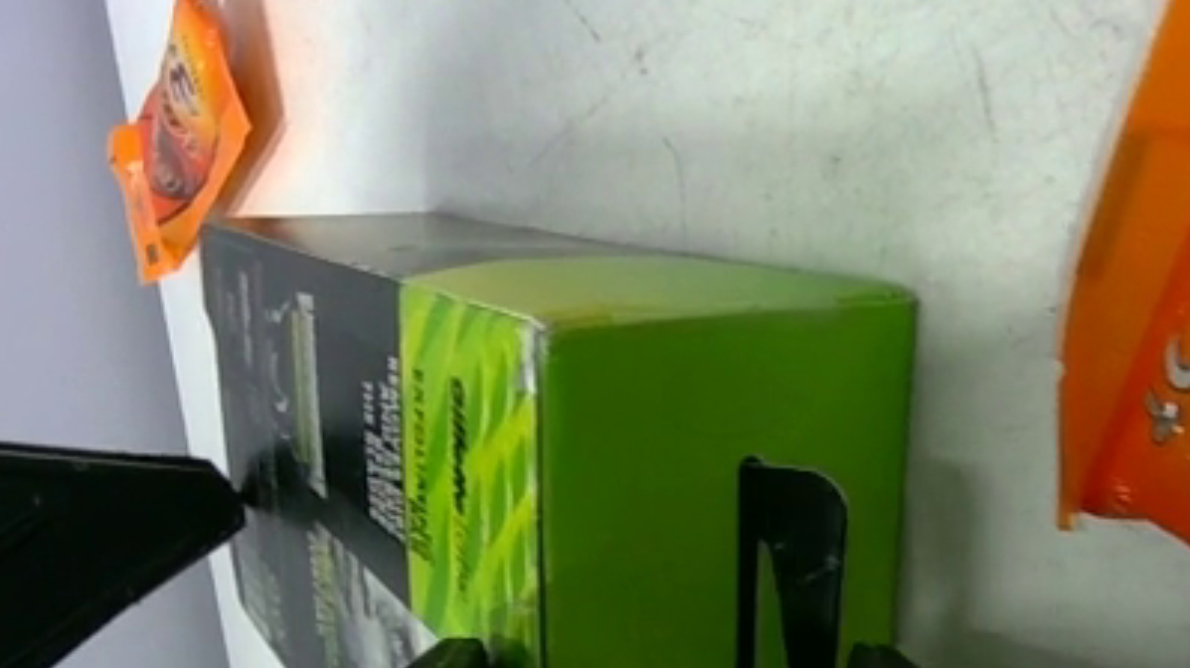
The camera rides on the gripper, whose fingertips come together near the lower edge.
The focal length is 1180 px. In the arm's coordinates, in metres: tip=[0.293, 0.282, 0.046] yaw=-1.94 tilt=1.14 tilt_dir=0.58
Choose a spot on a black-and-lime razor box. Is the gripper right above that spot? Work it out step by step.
Black-and-lime razor box: pixel (618, 463)
Where the gripper would land: (645, 650)
Error right in the image ≈ 0.009 m, ignoring height (the point only appears left of the landing spot because of the viewpoint)
Error up in the image ≈ 0.028 m
Image right, in the arm's axes = (cos(yaw), sin(yaw)) = (cos(-1.94), sin(-1.94)) = (-0.361, -0.933)
Image up, in the arm's axes = (-sin(yaw), cos(yaw)) = (0.933, -0.361)
Move = error right · image right + error up · image up = 0.009 · (-0.361, -0.933) + 0.028 · (0.933, -0.361) = (0.023, -0.019) m
New position = tip + move = (0.293, 0.282) + (0.023, -0.019) = (0.316, 0.263) m
Length of the move = √(0.023² + (-0.019)²) = 0.030 m
Lined up (within 0.02 m)? 0.030 ≥ 0.02, so no
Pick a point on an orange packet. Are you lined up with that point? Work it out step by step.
Orange packet: pixel (174, 156)
Where the gripper would land: (645, 650)
Error right in the image ≈ -0.390 m
Error up in the image ≈ 0.053 m
Image right, in the arm's axes = (cos(yaw), sin(yaw)) = (cos(-1.94), sin(-1.94)) = (-0.361, -0.933)
Image up, in the arm's axes = (-sin(yaw), cos(yaw)) = (0.933, -0.361)
Move = error right · image right + error up · image up = -0.390 · (-0.361, -0.933) + 0.053 · (0.933, -0.361) = (0.190, 0.345) m
New position = tip + move = (0.293, 0.282) + (0.190, 0.345) = (0.483, 0.627) m
Length of the move = √(0.190² + 0.345²) = 0.394 m
Lined up (within 0.02 m)? 0.394 ≥ 0.02, so no
